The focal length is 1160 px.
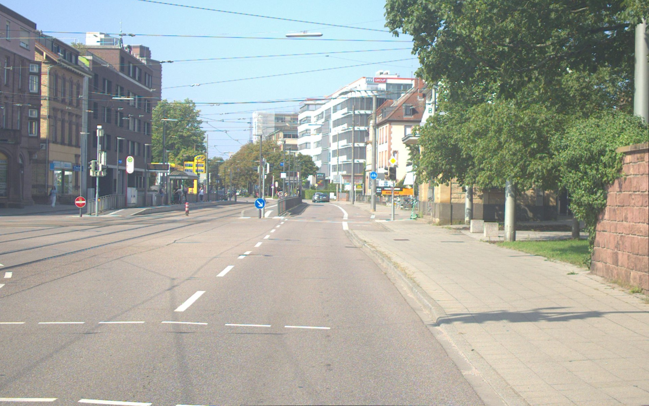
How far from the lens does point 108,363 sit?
9903 millimetres

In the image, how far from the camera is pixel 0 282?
18.9 m

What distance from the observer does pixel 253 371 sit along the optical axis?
31.7 ft

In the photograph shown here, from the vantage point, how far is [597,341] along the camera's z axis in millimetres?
11883

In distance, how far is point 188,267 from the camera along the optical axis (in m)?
22.2

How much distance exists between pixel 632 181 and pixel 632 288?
1581 mm

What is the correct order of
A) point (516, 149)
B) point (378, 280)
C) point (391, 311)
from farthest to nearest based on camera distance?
point (516, 149)
point (378, 280)
point (391, 311)

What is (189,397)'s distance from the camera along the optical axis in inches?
330

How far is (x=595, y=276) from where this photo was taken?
18.8m

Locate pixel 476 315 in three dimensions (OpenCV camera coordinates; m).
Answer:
(1.87, 1.40, 14.03)

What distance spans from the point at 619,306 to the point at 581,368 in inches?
195

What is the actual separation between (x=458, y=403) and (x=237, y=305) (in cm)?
699

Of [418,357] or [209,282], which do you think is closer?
[418,357]

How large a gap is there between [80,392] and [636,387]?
14.0 feet

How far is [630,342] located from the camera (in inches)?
462

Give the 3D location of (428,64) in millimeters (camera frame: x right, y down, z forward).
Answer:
(2265, -2872, 24846)

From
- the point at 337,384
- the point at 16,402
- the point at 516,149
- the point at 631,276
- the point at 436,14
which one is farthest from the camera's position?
the point at 516,149

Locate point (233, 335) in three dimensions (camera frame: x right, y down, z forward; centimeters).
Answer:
(-92, 140, 1196)

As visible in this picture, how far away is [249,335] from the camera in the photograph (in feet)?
39.6

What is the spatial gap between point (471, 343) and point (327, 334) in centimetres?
153

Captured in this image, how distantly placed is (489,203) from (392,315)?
40.7 meters

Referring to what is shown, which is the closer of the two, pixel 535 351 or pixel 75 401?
pixel 75 401

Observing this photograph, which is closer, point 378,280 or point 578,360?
point 578,360
